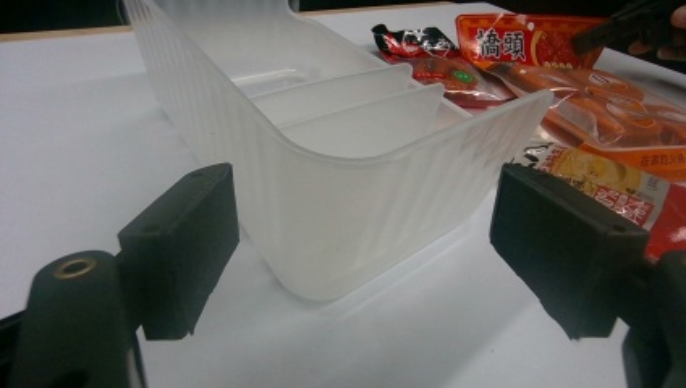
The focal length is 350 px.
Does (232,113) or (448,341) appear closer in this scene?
(232,113)

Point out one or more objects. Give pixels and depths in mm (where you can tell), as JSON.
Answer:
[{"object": "spouted food pouch", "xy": [615, 185], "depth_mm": 227}, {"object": "clear ribbed plastic bin", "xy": [348, 154]}]

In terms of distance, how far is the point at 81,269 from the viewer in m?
0.064

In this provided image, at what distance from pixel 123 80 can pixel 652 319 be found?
347 millimetres

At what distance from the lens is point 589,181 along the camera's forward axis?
23.1 centimetres

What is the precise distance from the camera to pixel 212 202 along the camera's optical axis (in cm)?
8.6

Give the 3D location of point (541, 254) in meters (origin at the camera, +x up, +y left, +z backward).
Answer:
(-0.015, -0.049, -0.087)

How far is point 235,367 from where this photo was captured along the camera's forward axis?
0.137 m

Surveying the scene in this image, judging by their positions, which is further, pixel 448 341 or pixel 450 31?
pixel 450 31

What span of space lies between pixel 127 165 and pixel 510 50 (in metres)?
0.400

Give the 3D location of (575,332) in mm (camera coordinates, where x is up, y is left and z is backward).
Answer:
(-31, -52, -77)

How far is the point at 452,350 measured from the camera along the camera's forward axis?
0.504 ft

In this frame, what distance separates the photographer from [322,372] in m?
0.140

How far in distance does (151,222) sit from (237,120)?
0.187ft

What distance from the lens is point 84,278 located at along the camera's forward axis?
0.061 m

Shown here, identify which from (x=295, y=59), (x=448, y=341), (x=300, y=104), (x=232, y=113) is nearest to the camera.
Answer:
(x=232, y=113)

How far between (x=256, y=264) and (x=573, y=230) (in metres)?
0.137

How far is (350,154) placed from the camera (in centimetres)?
19.5
